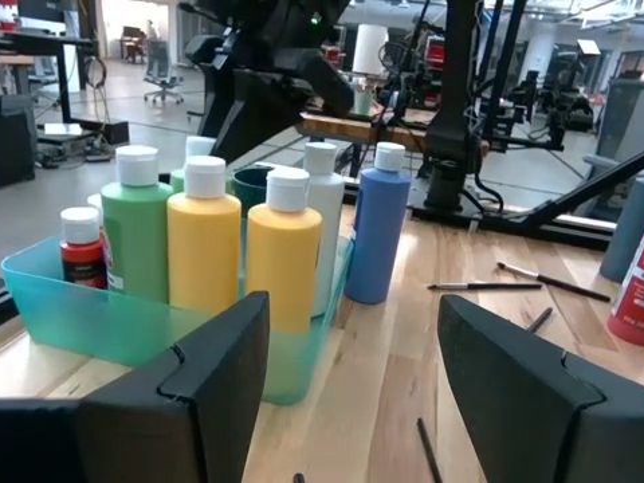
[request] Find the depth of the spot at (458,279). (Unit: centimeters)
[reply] About 56.1 centimeters.
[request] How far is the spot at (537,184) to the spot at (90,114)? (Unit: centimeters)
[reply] About 374.0 centimeters.
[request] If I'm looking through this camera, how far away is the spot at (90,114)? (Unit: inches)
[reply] About 152.4 inches.
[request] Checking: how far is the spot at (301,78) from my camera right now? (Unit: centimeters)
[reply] About 31.2 centimeters.
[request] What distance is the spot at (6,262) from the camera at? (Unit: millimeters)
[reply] About 338 millimeters.
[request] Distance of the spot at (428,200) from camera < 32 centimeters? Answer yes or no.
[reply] No.
